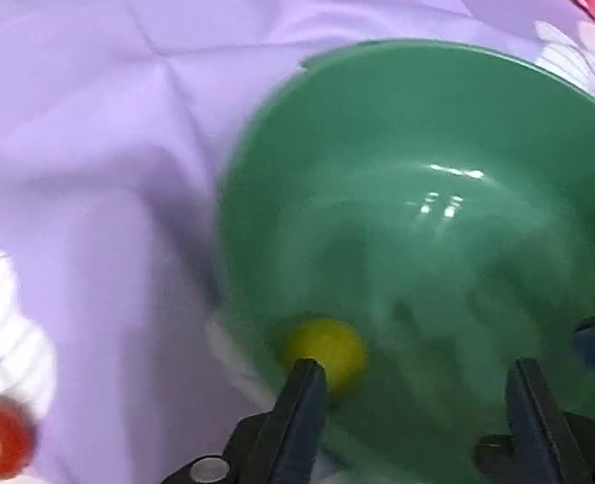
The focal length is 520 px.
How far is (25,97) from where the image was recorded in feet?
0.934

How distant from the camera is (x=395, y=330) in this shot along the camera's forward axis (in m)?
0.235

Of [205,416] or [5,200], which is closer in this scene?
[205,416]

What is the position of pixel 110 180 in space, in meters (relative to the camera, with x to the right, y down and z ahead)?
(-0.093, -0.029, 0.243)

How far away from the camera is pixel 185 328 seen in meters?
0.201

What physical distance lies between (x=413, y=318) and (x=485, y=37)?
21.3cm

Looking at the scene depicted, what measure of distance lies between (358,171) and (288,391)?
175 mm

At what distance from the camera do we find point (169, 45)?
312 mm

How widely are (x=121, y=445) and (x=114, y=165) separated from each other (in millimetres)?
138

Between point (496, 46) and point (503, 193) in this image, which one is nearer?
point (503, 193)

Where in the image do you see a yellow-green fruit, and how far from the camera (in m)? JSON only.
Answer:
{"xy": [333, 350], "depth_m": 0.201}

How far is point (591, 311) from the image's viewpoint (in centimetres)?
23.5

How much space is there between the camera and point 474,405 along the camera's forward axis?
8.51 inches

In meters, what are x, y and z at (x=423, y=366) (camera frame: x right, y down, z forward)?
(0.055, 0.057, 0.226)

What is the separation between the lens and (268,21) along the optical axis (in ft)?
1.045

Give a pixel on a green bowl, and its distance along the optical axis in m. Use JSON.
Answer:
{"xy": [468, 182], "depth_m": 0.271}

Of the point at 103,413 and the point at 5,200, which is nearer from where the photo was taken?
the point at 103,413

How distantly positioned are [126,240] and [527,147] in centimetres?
20.5

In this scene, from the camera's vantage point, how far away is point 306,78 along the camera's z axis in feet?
0.678
